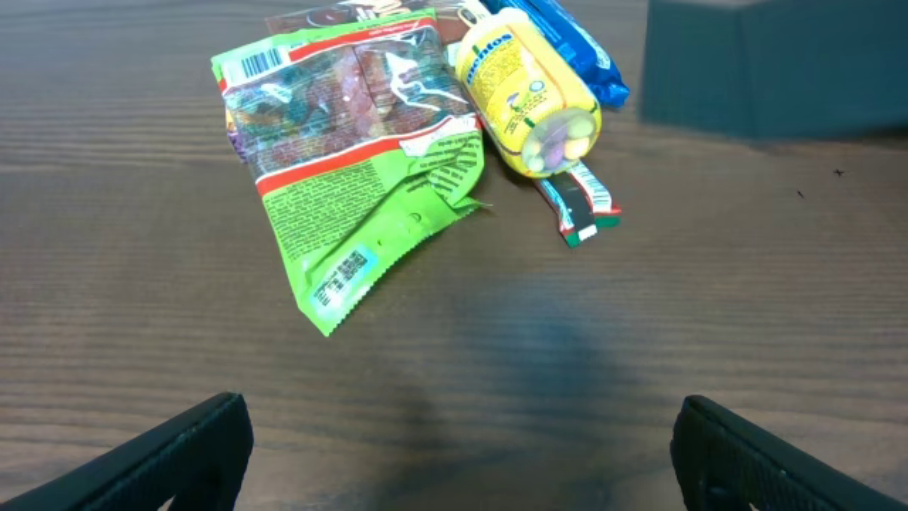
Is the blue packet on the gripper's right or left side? Relative to my fingers, the blue packet is on my right.
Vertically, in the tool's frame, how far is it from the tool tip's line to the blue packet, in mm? Seen from the wrist camera, the blue packet sits off the gripper axis vertically, at 64mm up.
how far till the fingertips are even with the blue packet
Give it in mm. The approach-axis offset between the TCP and the blue packet is 276mm.
